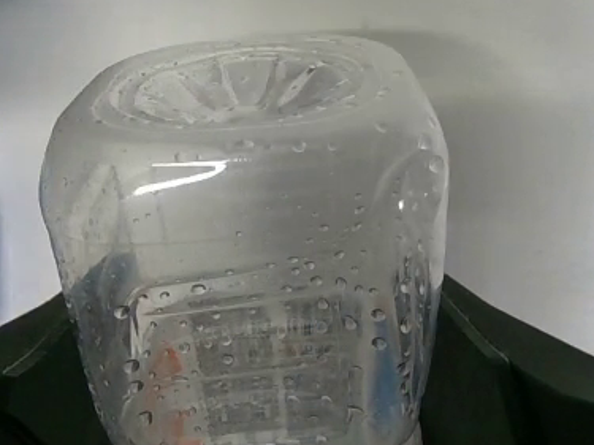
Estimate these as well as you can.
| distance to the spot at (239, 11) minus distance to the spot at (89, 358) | 3.7 inches |
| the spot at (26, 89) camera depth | 9.6 inches |
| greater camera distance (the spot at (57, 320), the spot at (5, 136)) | the spot at (5, 136) |
